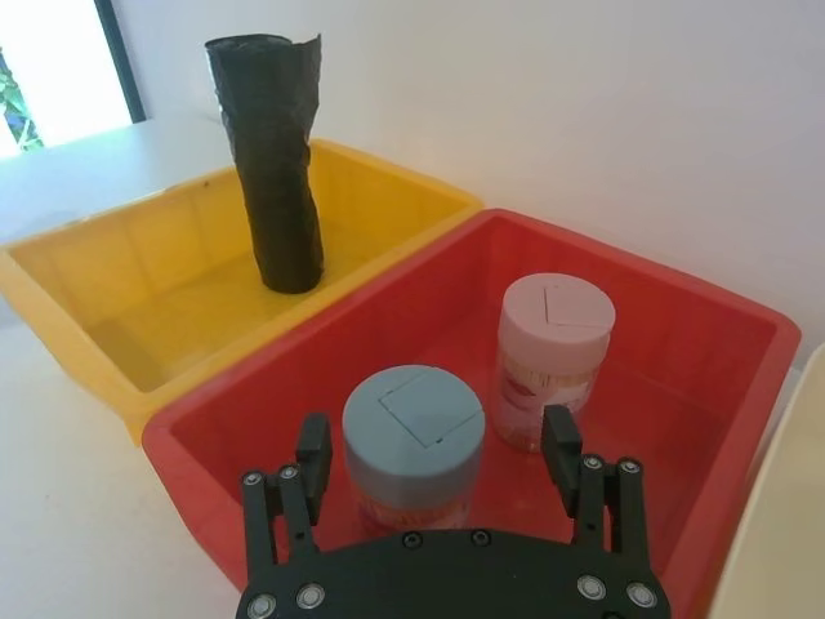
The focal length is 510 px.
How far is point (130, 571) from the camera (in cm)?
21.5
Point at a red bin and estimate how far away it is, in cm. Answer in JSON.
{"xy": [722, 324], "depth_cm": 25.4}
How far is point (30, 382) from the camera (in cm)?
29.9
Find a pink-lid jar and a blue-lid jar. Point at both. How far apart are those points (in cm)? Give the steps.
Pink-lid jar: pixel (554, 355), depth ≈ 21.4 cm
Blue-lid jar: pixel (413, 445), depth ≈ 16.7 cm
Gap across the image ≈ 6.5 cm
Depth gap = 21.4 - 16.7 = 4.7 cm
Straight-line distance = √(gap across the image² + depth gap²) = √(6.5² + 4.7²) = 8.0 cm
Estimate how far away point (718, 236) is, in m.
0.319
